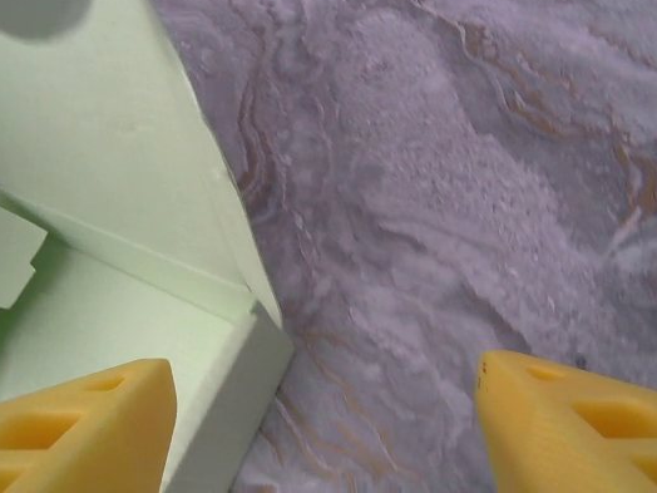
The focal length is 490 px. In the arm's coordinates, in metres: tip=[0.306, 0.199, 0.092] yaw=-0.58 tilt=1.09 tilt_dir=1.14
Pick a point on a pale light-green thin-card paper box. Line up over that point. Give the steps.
Pale light-green thin-card paper box: at (107, 254)
Spot straight below the gripper: (391, 440)
Error right in the picture ≈ -0.111 m
Error up in the picture ≈ 0.076 m
Picture right, in the arm's axes = (cos(yaw), sin(yaw)) = (cos(-0.58), sin(-0.58)) = (0.836, -0.548)
Picture up, in the arm's axes = (-sin(yaw), cos(yaw)) = (0.548, 0.836)
Move = error right · picture right + error up · picture up = -0.111 · (0.836, -0.548) + 0.076 · (0.548, 0.836) = (-0.051, 0.124) m
Target = tip + move = (0.306, 0.199) + (-0.051, 0.124) = (0.255, 0.323) m
Distance to move = √((-0.051)² + 0.124²) = 0.134 m
Lined up before moving (within 0.02 m)? 0.134 ≥ 0.02, so no
